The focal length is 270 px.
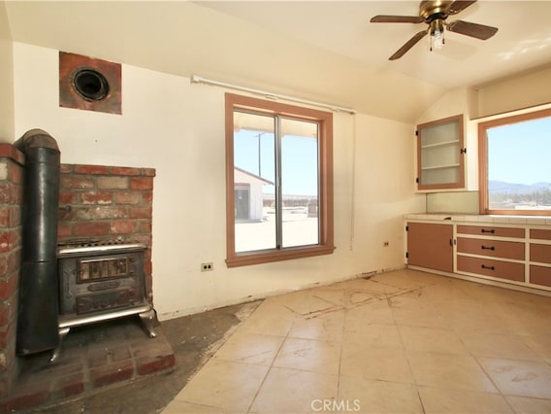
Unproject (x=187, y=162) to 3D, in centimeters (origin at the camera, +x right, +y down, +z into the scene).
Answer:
(-80, -40, 244)

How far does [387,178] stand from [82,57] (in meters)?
3.67

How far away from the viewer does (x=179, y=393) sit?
1.44m

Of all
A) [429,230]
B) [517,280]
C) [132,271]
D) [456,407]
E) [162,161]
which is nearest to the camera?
[456,407]

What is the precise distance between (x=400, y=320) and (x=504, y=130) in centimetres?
300

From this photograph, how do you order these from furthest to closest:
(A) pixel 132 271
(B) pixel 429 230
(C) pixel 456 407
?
(B) pixel 429 230 → (A) pixel 132 271 → (C) pixel 456 407

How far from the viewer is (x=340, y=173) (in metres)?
3.43

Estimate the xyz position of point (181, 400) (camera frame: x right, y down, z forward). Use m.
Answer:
(-0.48, 0.99, 1.38)

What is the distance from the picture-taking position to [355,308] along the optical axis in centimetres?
256

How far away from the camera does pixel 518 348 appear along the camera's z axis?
1801 mm

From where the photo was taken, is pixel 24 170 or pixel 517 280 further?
pixel 517 280

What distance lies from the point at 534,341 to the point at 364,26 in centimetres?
276

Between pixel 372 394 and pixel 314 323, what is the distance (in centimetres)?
88

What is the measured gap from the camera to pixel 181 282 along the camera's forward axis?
2415 mm

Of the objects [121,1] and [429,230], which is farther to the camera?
[429,230]

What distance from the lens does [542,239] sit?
2.78 metres

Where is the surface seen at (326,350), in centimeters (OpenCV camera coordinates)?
(35, 99, 183)

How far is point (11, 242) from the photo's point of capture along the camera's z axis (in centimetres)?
131

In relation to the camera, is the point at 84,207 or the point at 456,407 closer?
the point at 456,407

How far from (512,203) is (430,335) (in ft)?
8.34

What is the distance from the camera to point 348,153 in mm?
3500

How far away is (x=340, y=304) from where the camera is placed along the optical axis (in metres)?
2.66

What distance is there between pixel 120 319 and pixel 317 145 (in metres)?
2.73
